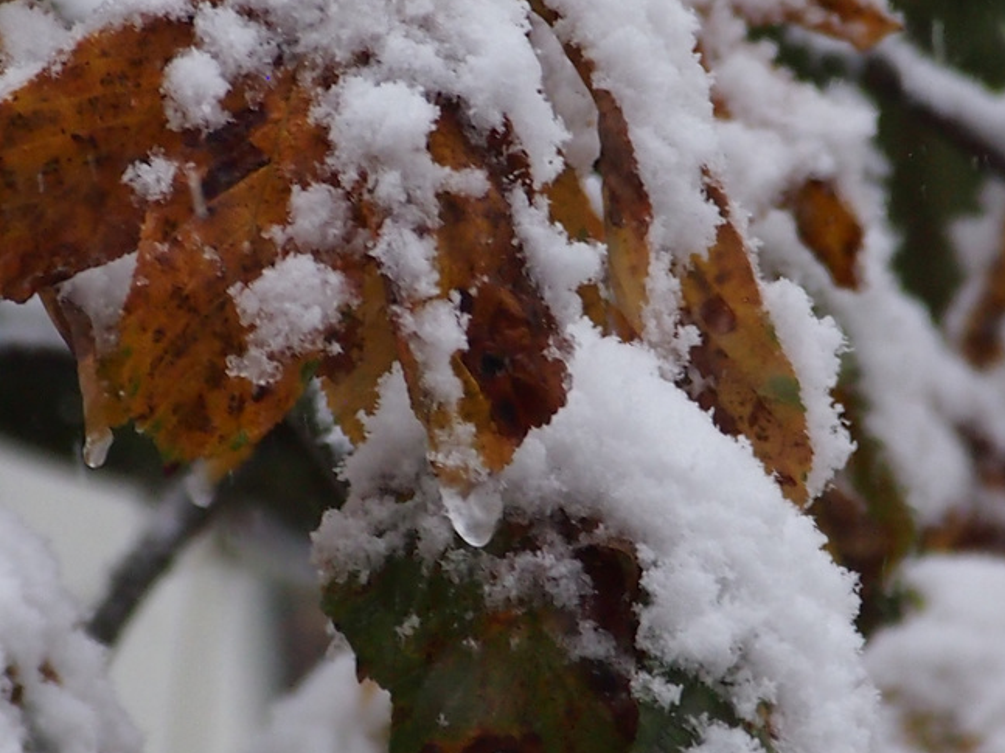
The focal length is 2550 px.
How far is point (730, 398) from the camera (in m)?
0.413
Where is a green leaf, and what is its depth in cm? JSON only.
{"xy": [499, 704], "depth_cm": 38.4}
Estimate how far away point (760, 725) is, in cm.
38.6
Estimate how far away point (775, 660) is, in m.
0.389
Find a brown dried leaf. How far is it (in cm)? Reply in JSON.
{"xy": [205, 281], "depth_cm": 36.8}
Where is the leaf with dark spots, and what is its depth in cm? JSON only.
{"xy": [486, 311], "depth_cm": 36.6}
